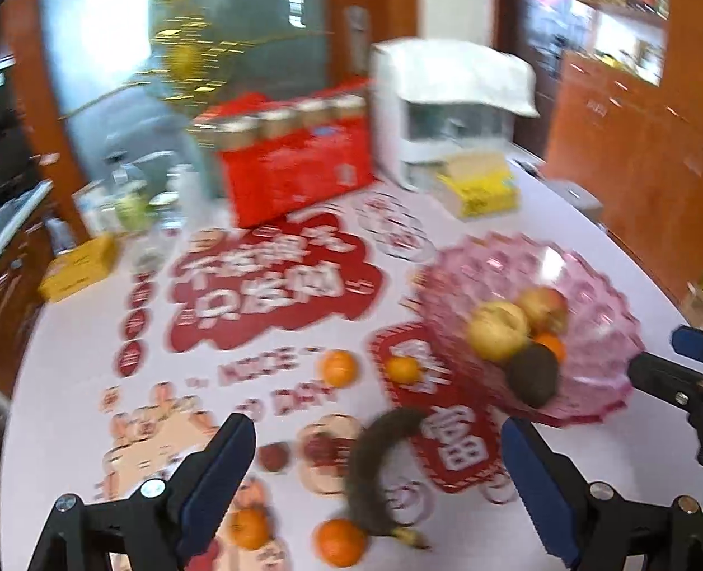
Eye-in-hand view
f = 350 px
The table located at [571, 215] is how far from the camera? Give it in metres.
0.588 m
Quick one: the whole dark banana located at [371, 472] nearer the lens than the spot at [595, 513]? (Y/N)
N
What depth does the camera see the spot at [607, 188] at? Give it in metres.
1.559 m
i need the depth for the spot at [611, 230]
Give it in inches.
63.4 in
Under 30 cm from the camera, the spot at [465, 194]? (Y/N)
N
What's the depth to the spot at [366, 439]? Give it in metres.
0.287 m
